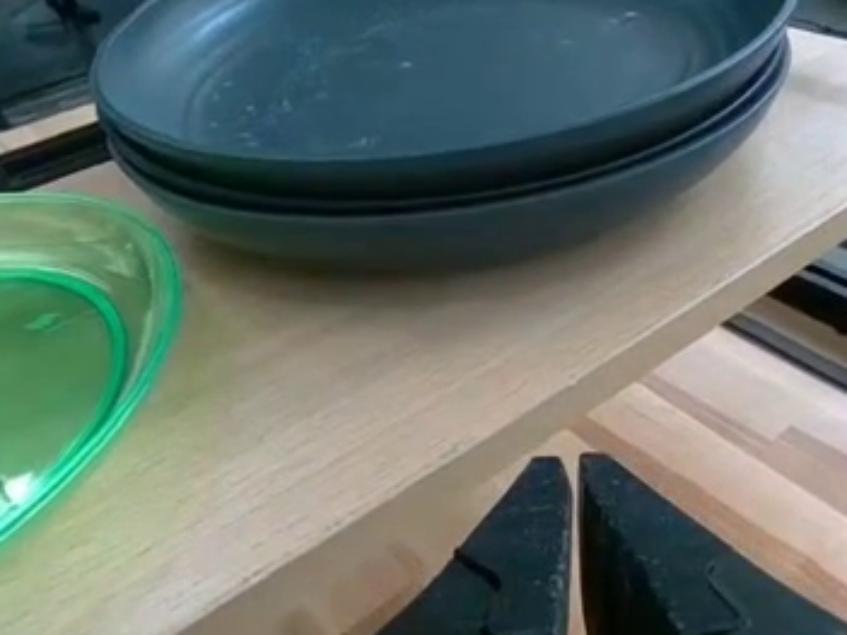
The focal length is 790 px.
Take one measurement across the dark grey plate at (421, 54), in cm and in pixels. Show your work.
Physical size ≈ 17.8 cm
Edge pixels: (97, 57), (766, 57)
Size in the image = 766 - 97 = 669 px
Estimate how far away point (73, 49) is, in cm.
327.4
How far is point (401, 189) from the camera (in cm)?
16.6
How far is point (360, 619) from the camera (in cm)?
29.5
